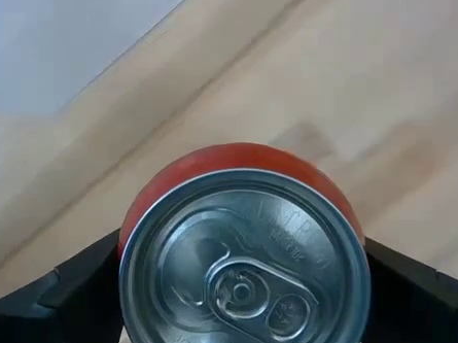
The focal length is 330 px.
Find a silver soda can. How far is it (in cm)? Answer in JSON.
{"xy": [246, 284], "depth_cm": 7.9}
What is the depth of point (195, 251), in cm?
8.0
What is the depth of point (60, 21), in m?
0.221
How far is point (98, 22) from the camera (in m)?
0.219
